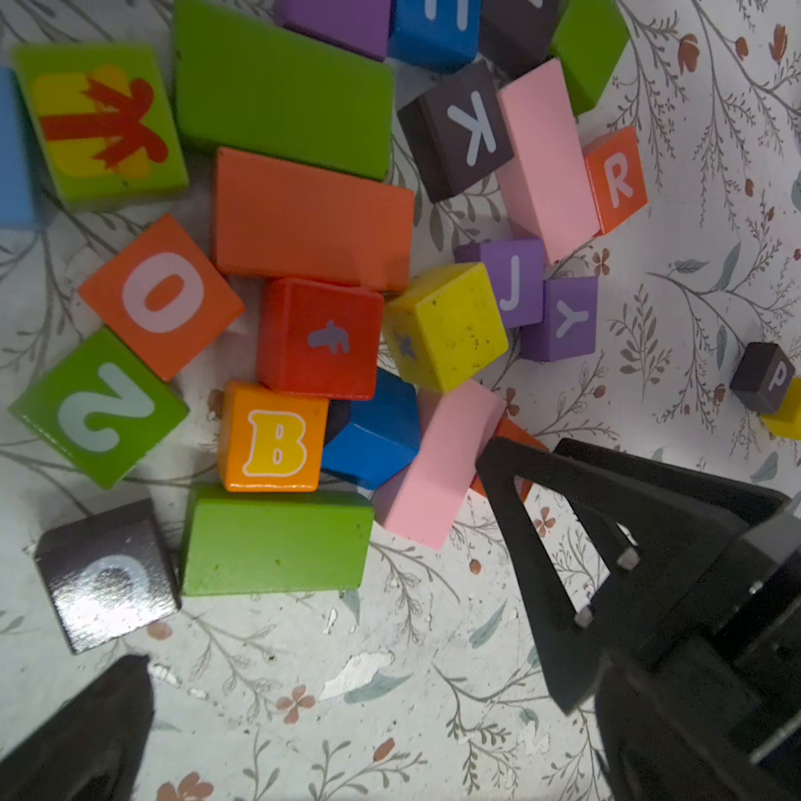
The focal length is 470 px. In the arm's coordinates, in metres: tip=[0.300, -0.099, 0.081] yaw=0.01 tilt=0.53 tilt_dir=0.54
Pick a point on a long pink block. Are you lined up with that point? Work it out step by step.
Long pink block: at (419, 500)
Going straight down, the gripper lands at: (297, 543)
Offset right in the picture ≈ 0.046 m
Offset up in the picture ≈ 0.004 m
Picture right, in the arm's axes = (cos(yaw), sin(yaw)) = (cos(0.01), sin(0.01)) = (1.000, 0.010)
Picture up, in the arm's axes = (-sin(yaw), cos(yaw)) = (-0.010, 1.000)
Move = offset right × picture right + offset up × picture up = 0.046 × (1.000, 0.010) + 0.004 × (-0.010, 1.000) = (0.046, 0.004) m
Goal = tip + move = (0.300, -0.099) + (0.046, 0.004) = (0.346, -0.095) m
Length of the move = √(0.046² + 0.004²) = 0.046 m
Lined up (within 0.02 m)? 0.046 ≥ 0.02, so no
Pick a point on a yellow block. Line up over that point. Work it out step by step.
Yellow block: at (442, 323)
Going straight down, the gripper lands at: (297, 543)
Offset right in the picture ≈ 0.045 m
Offset up in the picture ≈ 0.065 m
Picture right, in the arm's axes = (cos(yaw), sin(yaw)) = (cos(0.01), sin(0.01)) = (1.000, 0.010)
Picture up, in the arm's axes = (-sin(yaw), cos(yaw)) = (-0.010, 1.000)
Move = offset right × picture right + offset up × picture up = 0.045 × (1.000, 0.010) + 0.065 × (-0.010, 1.000) = (0.044, 0.065) m
Goal = tip + move = (0.300, -0.099) + (0.044, 0.065) = (0.344, -0.034) m
Length of the move = √(0.044² + 0.065²) = 0.078 m
Lined up before the move (within 0.02 m)? 0.078 ≥ 0.02, so no
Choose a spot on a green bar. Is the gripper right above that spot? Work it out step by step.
Green bar: at (275, 94)
Going straight down, the gripper lands at: (297, 543)
Offset right in the picture ≈ -0.001 m
Offset up in the picture ≈ 0.121 m
Picture right, in the arm's axes = (cos(yaw), sin(yaw)) = (cos(0.01), sin(0.01)) = (1.000, 0.010)
Picture up, in the arm's axes = (-sin(yaw), cos(yaw)) = (-0.010, 1.000)
Move = offset right × picture right + offset up × picture up = -0.001 × (1.000, 0.010) + 0.121 × (-0.010, 1.000) = (-0.002, 0.121) m
Goal = tip + move = (0.300, -0.099) + (-0.002, 0.121) = (0.298, 0.022) m
Length of the move = √((-0.002)² + 0.121²) = 0.121 m
Lined up (within 0.02 m)? 0.121 ≥ 0.02, so no
